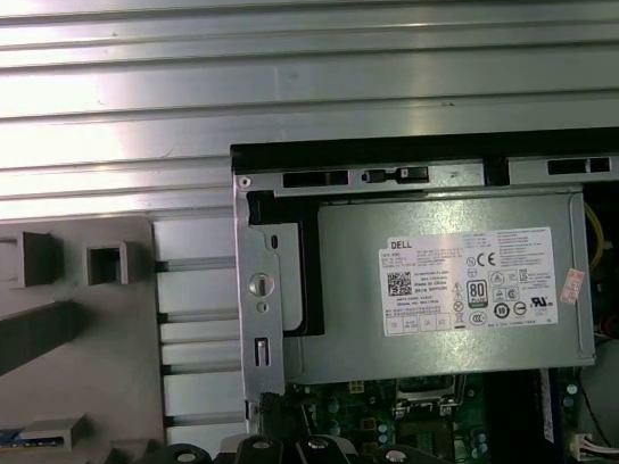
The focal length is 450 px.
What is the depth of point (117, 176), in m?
0.353
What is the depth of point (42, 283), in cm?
32.8
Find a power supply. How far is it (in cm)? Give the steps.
Location: (448, 287)
Endpoints: (428, 199), (440, 373)
Span in the image = sqrt((440 - 428)**2 + (373 - 199)**2) = 174 px
True span ~ 7.6 cm
Distance from the camera = focal length * true span / span in the image = 450 * 7.6 / 174 = 19.7 cm
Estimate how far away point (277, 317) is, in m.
0.180
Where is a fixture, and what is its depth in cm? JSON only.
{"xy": [63, 389], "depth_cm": 34.0}
